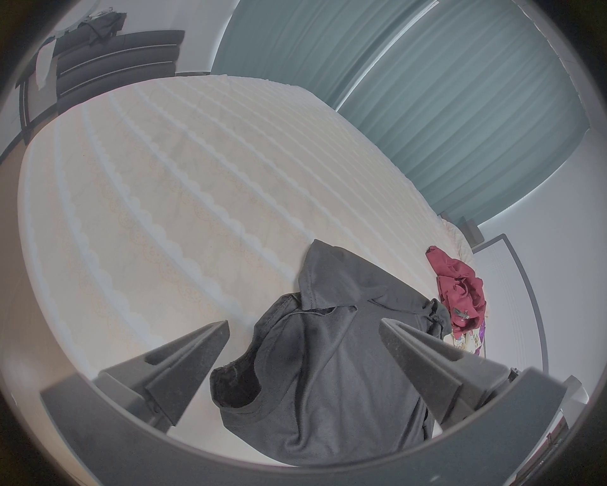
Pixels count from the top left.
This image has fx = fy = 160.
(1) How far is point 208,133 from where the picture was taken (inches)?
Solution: 9.8 in.
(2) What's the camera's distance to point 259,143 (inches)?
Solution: 12.2 in.
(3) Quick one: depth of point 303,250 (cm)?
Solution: 23.7 cm.
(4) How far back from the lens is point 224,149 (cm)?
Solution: 25.2 cm.
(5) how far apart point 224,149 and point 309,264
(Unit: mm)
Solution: 248 mm.
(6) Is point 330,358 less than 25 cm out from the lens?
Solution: Yes.
